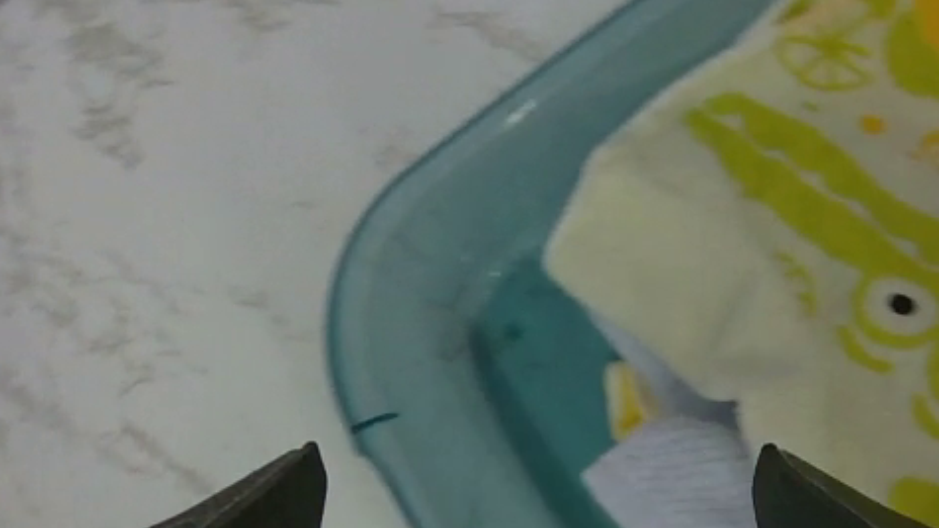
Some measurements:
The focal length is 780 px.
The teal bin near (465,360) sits 23.5 centimetres from the gripper's fingertips.
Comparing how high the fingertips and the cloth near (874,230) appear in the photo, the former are lower.
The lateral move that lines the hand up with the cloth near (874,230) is 12.8 centimetres to the right.
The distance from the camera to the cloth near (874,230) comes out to 29.0 centimetres.
